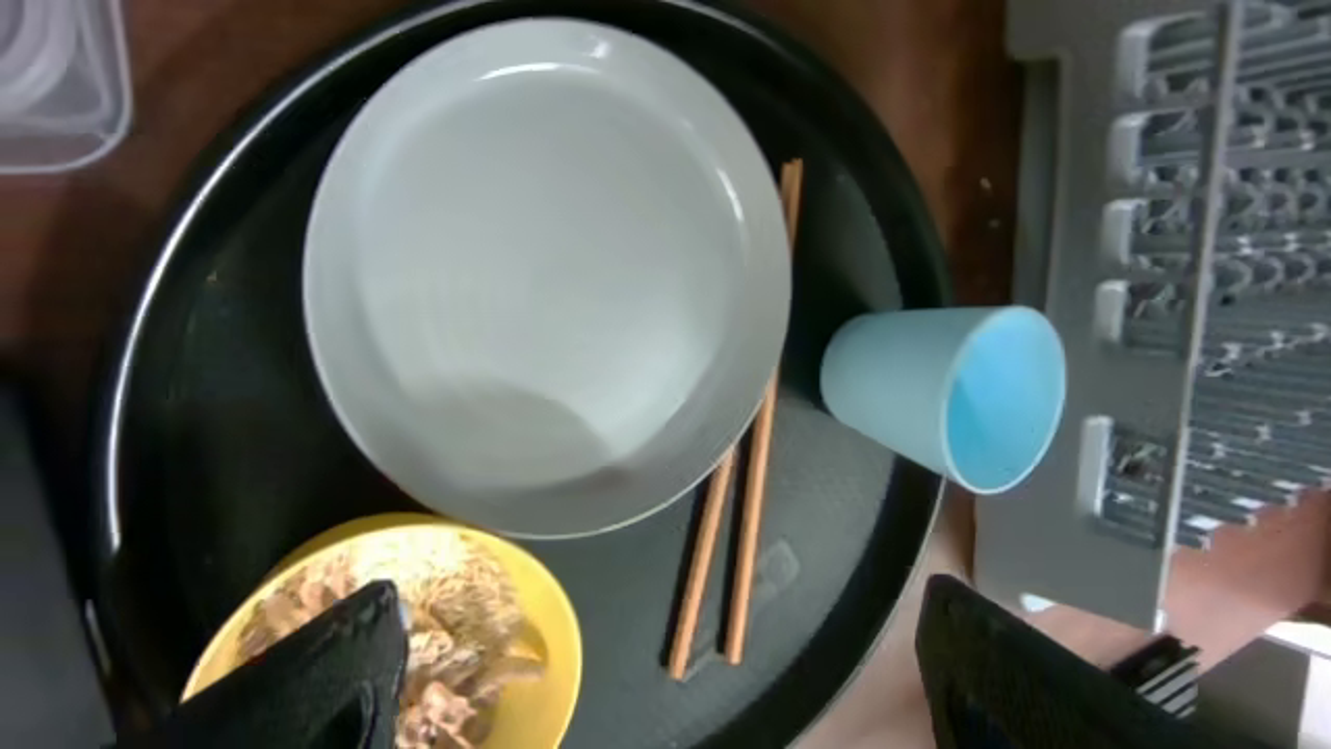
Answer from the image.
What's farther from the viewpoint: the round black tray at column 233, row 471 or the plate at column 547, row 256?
the plate
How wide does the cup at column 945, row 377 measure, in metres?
0.068 metres
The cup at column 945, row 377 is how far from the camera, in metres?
0.256 metres
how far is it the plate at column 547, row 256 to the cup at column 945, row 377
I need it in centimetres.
15.8 centimetres
